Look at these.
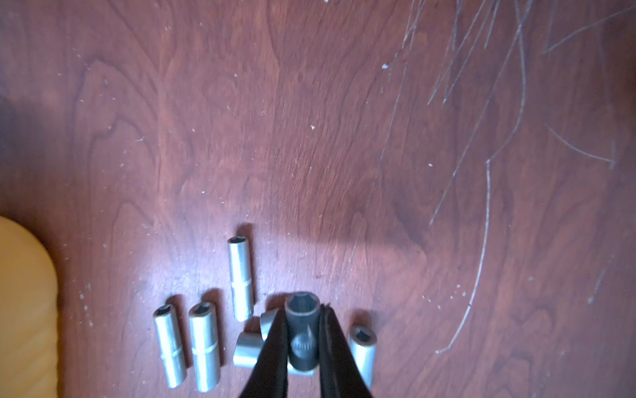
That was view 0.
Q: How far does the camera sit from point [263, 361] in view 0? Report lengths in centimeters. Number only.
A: 6.7
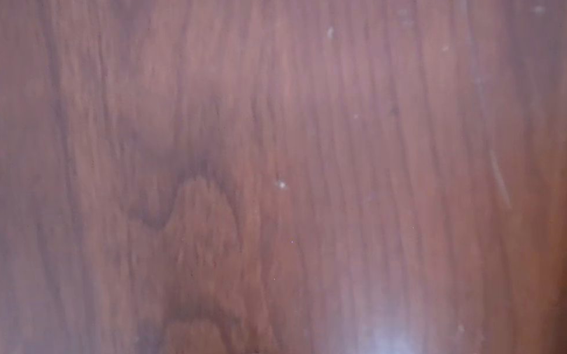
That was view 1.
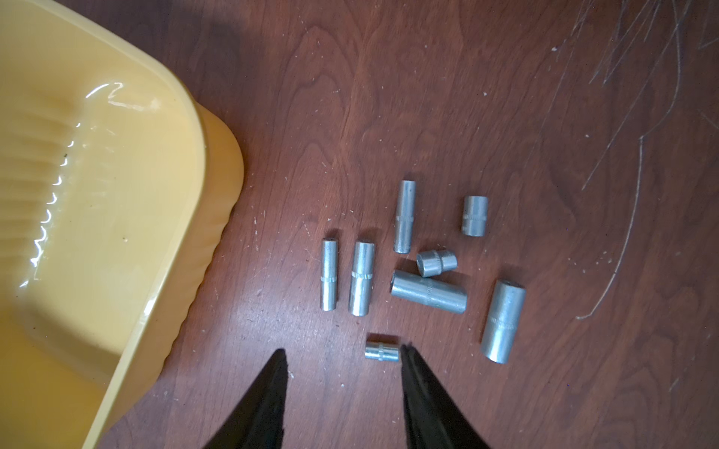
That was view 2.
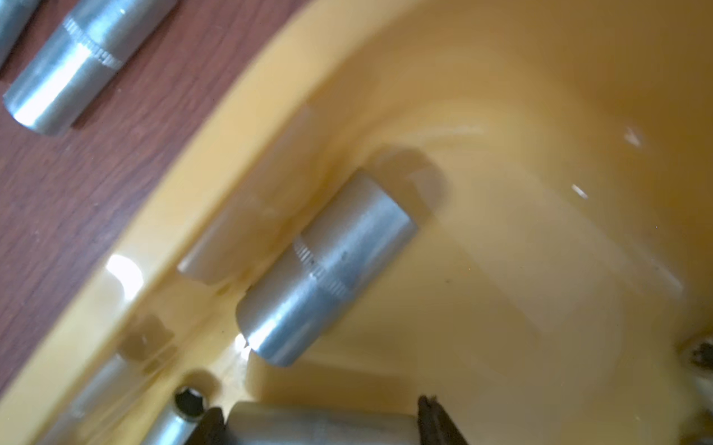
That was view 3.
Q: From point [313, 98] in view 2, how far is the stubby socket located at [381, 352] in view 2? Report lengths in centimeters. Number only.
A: 17.1
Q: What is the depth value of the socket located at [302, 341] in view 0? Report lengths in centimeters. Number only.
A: 8.2
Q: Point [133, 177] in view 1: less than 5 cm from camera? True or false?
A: False
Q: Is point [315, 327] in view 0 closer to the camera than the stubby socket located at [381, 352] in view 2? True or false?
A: True
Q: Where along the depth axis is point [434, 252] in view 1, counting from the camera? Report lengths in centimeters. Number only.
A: 9.7
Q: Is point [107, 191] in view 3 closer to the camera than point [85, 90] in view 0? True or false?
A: True
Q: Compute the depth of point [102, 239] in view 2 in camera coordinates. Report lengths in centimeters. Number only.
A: 19.8
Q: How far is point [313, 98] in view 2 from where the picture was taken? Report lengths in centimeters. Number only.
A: 17.7
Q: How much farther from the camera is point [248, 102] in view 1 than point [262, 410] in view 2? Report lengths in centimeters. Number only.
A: 2.5
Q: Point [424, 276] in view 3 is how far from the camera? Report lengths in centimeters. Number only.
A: 10.0
